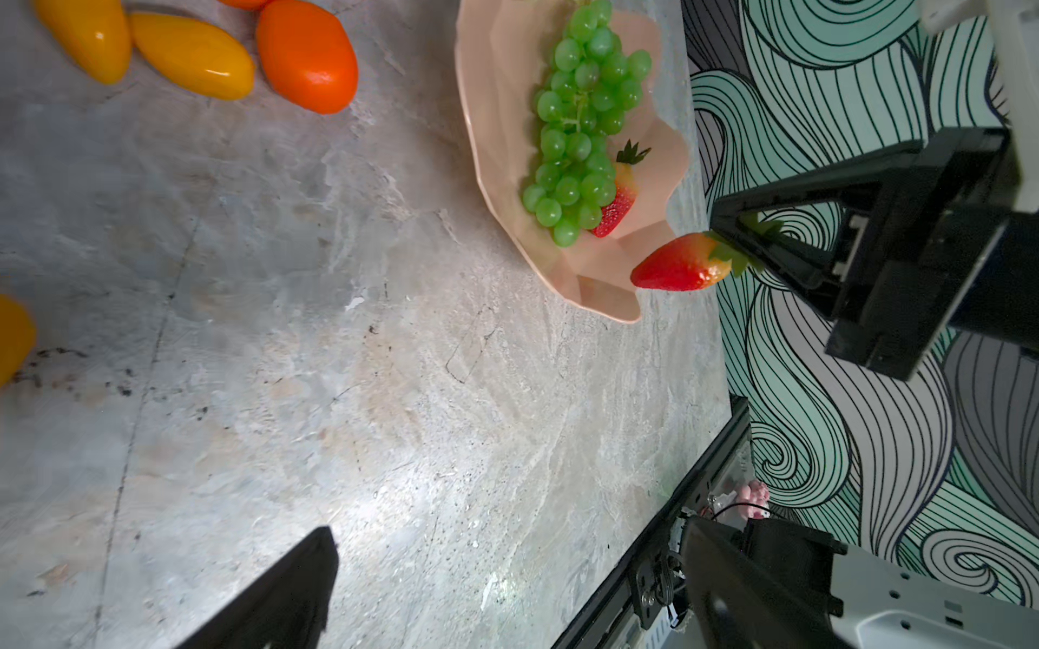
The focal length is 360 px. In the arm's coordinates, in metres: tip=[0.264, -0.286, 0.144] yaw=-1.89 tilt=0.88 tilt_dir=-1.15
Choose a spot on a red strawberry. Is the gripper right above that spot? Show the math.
Red strawberry: pixel (679, 266)
Going straight down, the gripper lands at: (345, 450)
Gap right in the picture ≈ 0.151 m
Gap up in the picture ≈ 0.095 m
Picture right, in the arm's axes = (cos(yaw), sin(yaw)) = (cos(-1.89), sin(-1.89)) = (-0.314, -0.949)
Picture up, in the arm's axes = (-sin(yaw), cos(yaw)) = (0.949, -0.314)
Move = gap right · picture right + gap up · picture up = 0.151 · (-0.314, -0.949) + 0.095 · (0.949, -0.314) = (0.043, -0.173) m
Goal = tip + move = (0.264, -0.286) + (0.043, -0.173) = (0.307, -0.459) m
Distance to move = √(0.043² + (-0.173)²) = 0.178 m
Lined up (within 0.02 m)? 0.178 ≥ 0.02, so no
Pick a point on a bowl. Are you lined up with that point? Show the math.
Bowl: pixel (510, 32)
Going straight down, the gripper lands at: (345, 450)
Gap right in the picture ≈ 0.089 m
Gap up in the picture ≈ 0.254 m
Picture right, in the arm's axes = (cos(yaw), sin(yaw)) = (cos(-1.89), sin(-1.89)) = (-0.314, -0.949)
Picture up, in the arm's axes = (-sin(yaw), cos(yaw)) = (0.949, -0.314)
Move = gap right · picture right + gap up · picture up = 0.089 · (-0.314, -0.949) + 0.254 · (0.949, -0.314) = (0.213, -0.164) m
Goal = tip + move = (0.264, -0.286) + (0.213, -0.164) = (0.477, -0.450) m
Distance to move = √(0.213² + (-0.164)²) = 0.269 m
Lined up (within 0.02 m)? 0.269 ≥ 0.02, so no
